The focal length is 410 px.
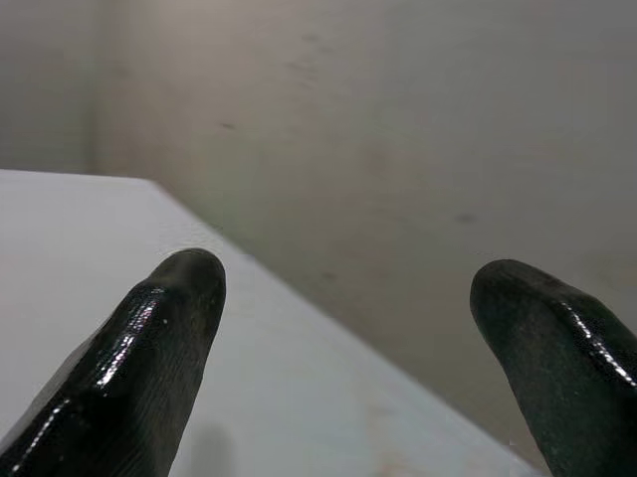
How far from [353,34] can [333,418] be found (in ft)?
2.30

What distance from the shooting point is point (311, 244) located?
792 millimetres

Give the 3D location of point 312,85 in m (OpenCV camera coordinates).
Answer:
(-0.024, -0.295, 0.779)

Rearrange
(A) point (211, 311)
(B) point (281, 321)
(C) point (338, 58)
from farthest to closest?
(C) point (338, 58) > (B) point (281, 321) > (A) point (211, 311)

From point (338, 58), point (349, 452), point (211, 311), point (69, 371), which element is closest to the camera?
point (69, 371)

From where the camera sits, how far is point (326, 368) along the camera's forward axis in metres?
0.31

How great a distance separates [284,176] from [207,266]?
2.407 feet

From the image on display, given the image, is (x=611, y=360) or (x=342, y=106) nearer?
(x=611, y=360)

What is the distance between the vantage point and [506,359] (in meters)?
0.09

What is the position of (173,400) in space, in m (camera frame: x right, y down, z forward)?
(-0.027, 0.029, 0.071)

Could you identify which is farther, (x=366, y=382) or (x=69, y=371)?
(x=366, y=382)

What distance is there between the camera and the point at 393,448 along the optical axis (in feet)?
0.81

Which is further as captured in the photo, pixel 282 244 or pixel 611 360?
pixel 282 244

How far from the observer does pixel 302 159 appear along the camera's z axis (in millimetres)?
792

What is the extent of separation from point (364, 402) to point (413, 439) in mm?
40

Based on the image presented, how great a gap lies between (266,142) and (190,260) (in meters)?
0.78

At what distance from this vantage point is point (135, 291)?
7.3 centimetres

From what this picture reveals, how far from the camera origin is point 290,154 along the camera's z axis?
80.4 cm

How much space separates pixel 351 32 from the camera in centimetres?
75.1

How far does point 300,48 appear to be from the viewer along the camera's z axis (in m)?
0.79

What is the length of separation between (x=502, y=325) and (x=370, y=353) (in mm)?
265

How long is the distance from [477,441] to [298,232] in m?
0.57

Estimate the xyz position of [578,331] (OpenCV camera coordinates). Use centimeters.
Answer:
(4.3, 1.6, 6.7)
